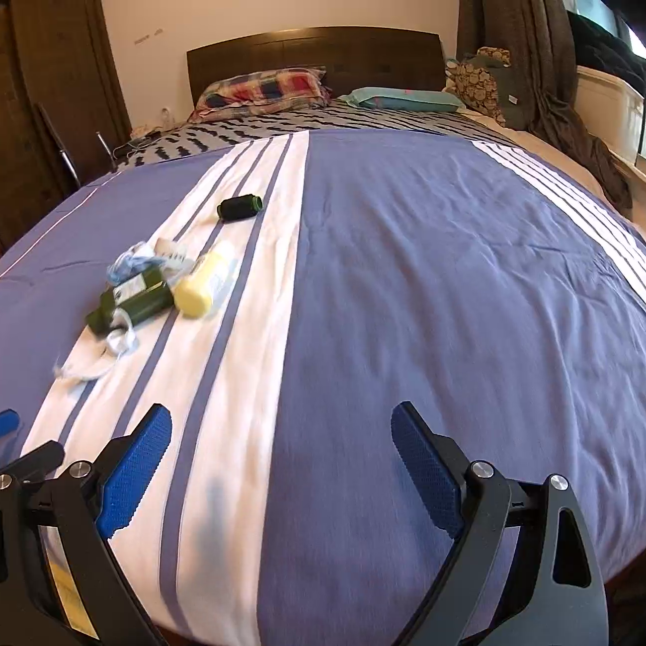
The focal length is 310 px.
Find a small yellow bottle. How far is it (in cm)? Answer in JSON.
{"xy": [200, 288], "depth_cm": 22.2}
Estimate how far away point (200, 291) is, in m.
0.222
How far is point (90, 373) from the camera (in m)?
0.209
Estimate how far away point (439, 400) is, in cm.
15.0
